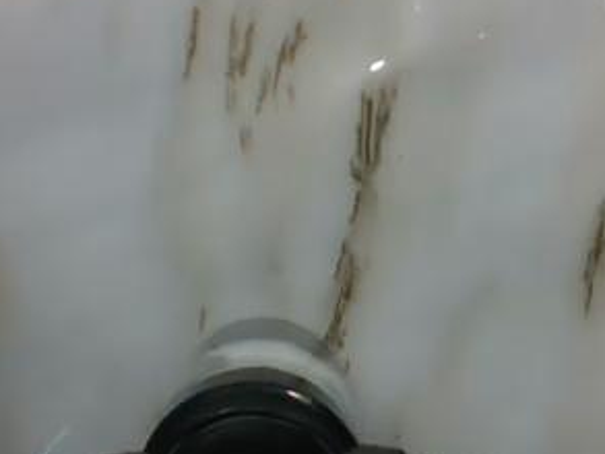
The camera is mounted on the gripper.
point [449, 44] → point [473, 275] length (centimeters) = 8.8
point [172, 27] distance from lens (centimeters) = 34.9
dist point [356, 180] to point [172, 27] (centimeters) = 9.0
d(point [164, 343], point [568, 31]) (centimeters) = 19.2
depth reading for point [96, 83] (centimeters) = 35.1
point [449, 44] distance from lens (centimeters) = 35.0
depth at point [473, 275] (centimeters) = 35.6
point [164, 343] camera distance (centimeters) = 35.7
